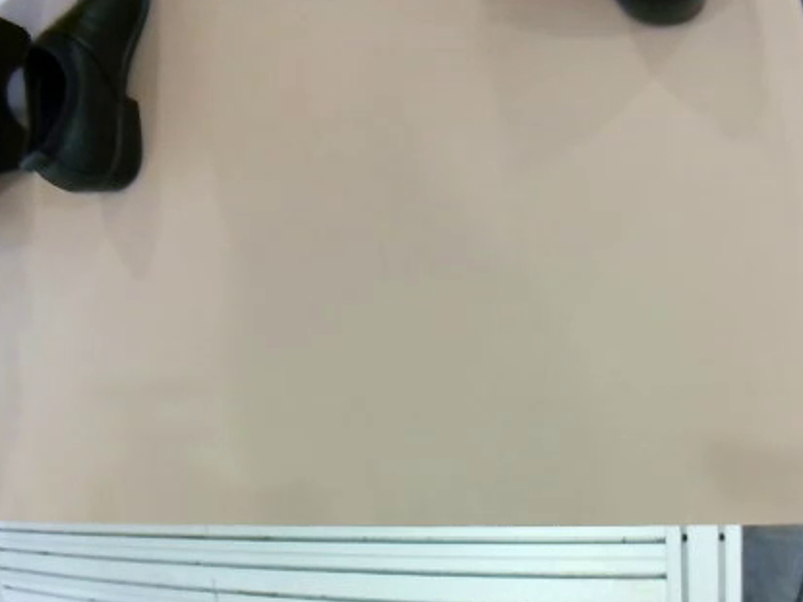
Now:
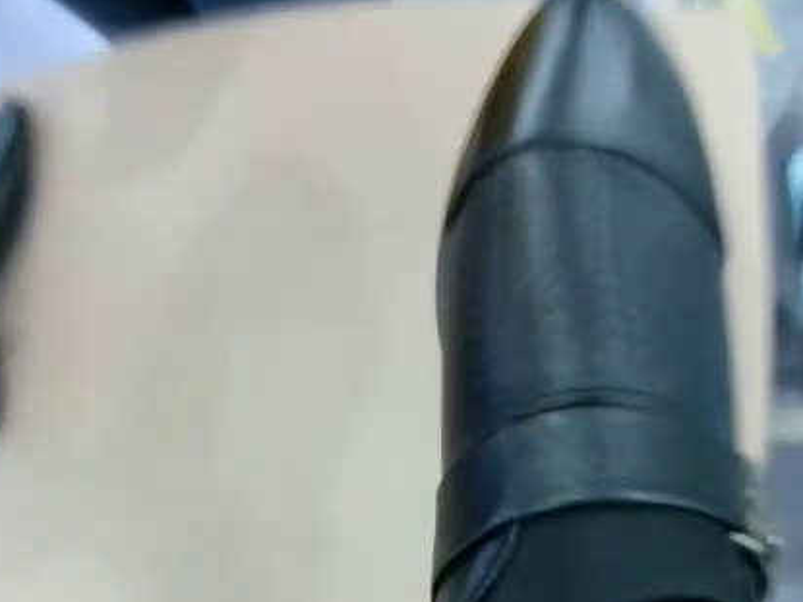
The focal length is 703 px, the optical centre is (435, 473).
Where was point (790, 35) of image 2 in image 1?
out of view
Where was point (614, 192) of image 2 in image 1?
out of view
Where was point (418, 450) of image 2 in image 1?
[509, 46]
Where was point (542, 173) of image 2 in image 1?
out of view
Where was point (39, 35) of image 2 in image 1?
out of view
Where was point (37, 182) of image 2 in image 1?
out of view
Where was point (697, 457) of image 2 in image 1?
moved
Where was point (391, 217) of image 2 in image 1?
out of view
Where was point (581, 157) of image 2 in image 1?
out of view
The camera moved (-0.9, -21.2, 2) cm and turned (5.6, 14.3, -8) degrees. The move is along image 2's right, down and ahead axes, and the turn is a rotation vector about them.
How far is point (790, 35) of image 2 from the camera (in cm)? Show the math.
In image 1: out of view, so can't triangulate
Depth ~ 102.9 cm
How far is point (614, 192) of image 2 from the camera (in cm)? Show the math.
In image 1: out of view, so can't triangulate
Depth ~ 14.5 cm
